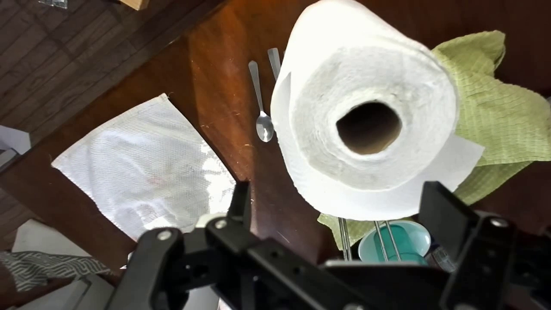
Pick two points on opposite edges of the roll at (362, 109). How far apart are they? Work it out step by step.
Real span ≈ 12.3 cm
Endpoints: (279, 146), (446, 72)
Apparent span = √((446 - 279)² + (146 - 72)²) = 183 px
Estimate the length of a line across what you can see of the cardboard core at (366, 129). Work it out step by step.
Real span ≈ 4.1 cm
Endpoints: (347, 146), (392, 109)
Apparent span = √((392 - 347)² + (146 - 109)²) = 58 px
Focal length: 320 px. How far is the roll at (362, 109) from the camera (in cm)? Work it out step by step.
Depth = focal length · real span / apparent span = 320 · 12.3 / 183 = 21.5 cm
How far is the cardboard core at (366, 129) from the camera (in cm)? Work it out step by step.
Depth = focal length · real span / apparent span = 320 · 4.1 / 58 = 22.6 cm
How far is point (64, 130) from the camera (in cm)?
56.2
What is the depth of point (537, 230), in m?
0.644
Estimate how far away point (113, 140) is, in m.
0.560
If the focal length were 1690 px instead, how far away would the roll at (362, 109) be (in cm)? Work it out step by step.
Depth = focal length · real span / apparent span = 1690 · 12.3 / 183 = 113.6 cm
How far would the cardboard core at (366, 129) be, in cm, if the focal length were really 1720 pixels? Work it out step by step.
Depth = focal length · real span / apparent span = 1720 · 4.1 / 58 = 121.6 cm
